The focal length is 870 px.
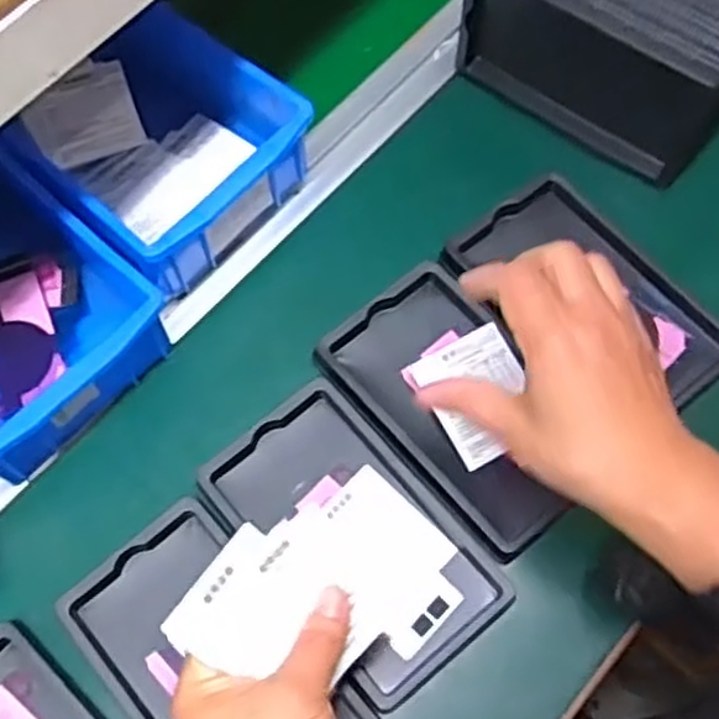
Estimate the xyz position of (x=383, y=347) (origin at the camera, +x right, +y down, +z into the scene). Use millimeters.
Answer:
(14, -6, 516)

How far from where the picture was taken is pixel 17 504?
1.578 feet

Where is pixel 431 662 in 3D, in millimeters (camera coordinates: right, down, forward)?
(36, 155, 439)

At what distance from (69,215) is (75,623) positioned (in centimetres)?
21.9

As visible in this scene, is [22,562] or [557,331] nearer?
[557,331]

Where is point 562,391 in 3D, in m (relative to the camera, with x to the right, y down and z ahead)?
(0.088, 0.014, 0.382)

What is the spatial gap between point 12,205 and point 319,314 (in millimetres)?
209

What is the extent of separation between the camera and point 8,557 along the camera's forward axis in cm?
46.8

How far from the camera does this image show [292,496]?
1.588 ft

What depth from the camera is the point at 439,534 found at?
1.532 feet

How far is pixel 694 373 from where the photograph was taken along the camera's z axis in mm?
509

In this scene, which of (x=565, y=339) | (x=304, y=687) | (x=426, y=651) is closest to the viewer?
(x=304, y=687)

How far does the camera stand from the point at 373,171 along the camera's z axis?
570 millimetres

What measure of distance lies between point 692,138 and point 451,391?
0.822 feet

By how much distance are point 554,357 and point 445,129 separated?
248 millimetres

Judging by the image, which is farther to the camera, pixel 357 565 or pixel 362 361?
pixel 362 361

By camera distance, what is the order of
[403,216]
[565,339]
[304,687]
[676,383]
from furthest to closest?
[403,216] > [676,383] > [565,339] > [304,687]

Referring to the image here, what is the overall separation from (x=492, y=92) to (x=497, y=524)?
289 mm

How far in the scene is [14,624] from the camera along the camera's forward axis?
43.8 centimetres

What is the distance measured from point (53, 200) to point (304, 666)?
0.291 m

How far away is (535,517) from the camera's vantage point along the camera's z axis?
0.459 metres

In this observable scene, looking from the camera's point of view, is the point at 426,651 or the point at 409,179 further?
the point at 409,179

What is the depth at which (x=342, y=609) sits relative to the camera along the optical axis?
1.240 ft
